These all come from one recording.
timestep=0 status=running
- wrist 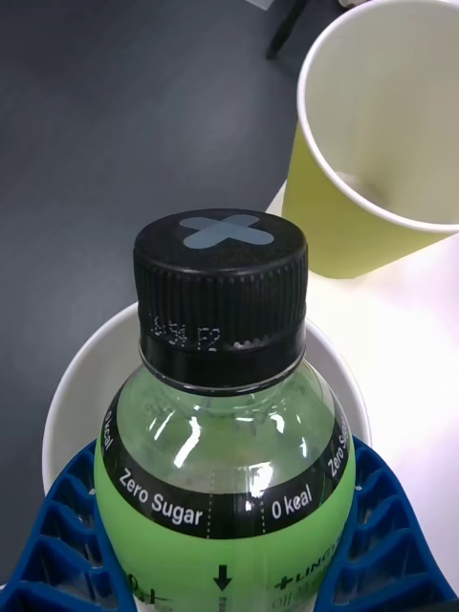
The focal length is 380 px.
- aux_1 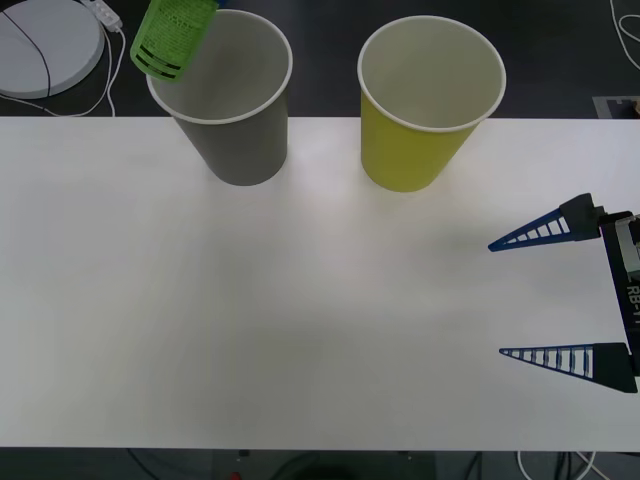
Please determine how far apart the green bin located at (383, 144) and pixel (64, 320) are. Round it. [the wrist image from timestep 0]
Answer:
4 ft.
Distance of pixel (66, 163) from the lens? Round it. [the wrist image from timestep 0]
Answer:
4 ft.
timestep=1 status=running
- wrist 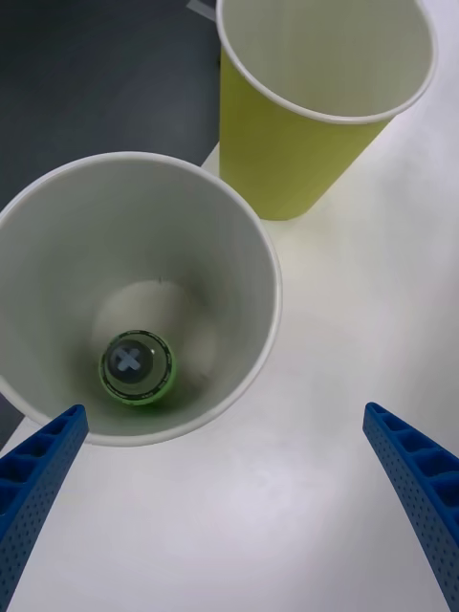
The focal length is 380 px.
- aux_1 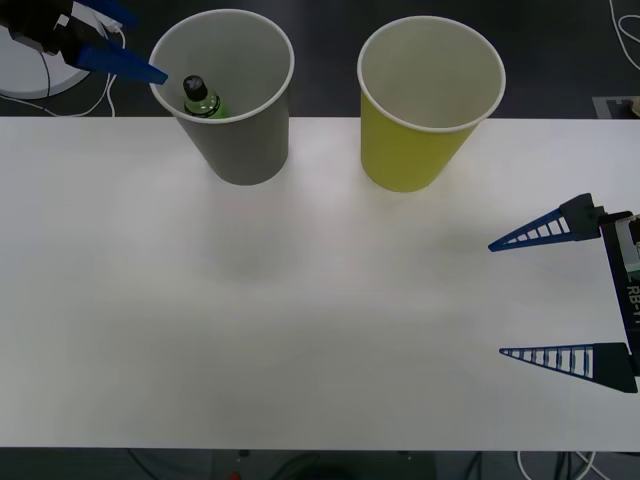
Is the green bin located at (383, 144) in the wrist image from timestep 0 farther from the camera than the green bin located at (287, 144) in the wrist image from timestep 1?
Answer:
Yep.
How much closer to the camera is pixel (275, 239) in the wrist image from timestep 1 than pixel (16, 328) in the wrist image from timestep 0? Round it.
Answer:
2 ft.
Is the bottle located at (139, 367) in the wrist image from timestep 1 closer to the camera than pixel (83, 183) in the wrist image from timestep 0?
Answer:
Yep.
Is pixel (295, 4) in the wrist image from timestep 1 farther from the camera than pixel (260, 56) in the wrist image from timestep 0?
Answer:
Nope.
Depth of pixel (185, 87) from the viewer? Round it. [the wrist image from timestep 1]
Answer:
5 ft.
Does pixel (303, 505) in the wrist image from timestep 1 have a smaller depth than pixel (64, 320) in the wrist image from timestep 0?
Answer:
Yep.
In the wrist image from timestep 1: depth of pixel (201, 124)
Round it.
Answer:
5 ft.
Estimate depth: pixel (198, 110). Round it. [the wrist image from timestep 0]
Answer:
5 ft.
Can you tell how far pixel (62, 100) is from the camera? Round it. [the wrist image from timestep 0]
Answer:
5 ft.
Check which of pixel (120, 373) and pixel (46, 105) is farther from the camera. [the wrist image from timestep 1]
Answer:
Pixel (46, 105).
